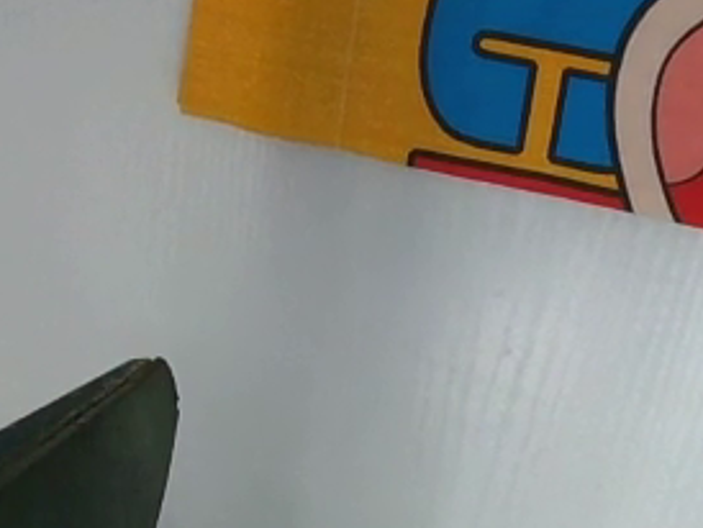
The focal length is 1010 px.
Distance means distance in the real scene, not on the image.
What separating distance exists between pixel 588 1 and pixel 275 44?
0.294ft

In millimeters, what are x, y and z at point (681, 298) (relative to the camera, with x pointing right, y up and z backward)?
(98, -10, -289)

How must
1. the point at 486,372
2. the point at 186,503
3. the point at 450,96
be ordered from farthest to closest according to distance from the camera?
the point at 186,503 > the point at 486,372 > the point at 450,96

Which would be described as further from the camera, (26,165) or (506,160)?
(26,165)

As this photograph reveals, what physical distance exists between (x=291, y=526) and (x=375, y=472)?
0.04 m

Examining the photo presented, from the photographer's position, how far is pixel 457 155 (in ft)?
0.95

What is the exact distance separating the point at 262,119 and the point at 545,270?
0.310 ft

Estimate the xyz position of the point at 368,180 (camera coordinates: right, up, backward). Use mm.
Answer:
(6, 25, -299)

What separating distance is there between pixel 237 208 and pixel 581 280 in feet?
0.35

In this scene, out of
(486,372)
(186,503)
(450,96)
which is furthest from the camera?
(186,503)

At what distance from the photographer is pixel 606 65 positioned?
10.74 inches

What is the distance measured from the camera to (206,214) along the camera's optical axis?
0.31 meters

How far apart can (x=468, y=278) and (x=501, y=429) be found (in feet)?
0.17

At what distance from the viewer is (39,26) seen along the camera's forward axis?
30.6cm

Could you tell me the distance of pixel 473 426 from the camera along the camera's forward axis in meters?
0.31

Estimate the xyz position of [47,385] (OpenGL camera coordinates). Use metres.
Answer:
(-0.099, -0.040, -0.341)

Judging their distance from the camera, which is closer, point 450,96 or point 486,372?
point 450,96

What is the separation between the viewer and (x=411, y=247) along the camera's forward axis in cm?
30.2

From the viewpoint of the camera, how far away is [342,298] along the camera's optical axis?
311mm

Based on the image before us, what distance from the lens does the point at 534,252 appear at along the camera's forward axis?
0.29 m

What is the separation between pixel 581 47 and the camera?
274mm

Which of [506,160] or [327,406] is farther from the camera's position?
[327,406]
